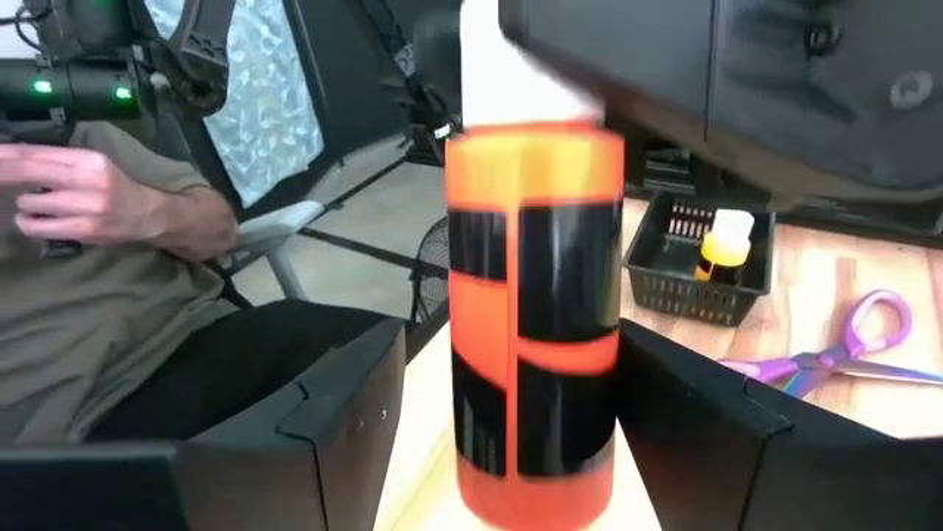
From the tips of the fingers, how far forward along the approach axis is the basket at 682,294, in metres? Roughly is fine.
roughly 0.27 metres
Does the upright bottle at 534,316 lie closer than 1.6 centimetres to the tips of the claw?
no
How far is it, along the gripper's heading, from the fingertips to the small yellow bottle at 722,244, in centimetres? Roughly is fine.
roughly 26 centimetres
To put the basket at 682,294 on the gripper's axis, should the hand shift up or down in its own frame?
down
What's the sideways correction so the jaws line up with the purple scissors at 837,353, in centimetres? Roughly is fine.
right 27 centimetres
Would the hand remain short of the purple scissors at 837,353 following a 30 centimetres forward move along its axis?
no
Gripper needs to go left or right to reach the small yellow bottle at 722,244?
right
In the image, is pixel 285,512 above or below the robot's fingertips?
below
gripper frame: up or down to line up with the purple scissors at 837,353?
down
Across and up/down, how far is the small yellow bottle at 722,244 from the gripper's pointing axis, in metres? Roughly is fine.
right 0.19 metres; down 0.06 metres
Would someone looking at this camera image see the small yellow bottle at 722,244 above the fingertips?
yes
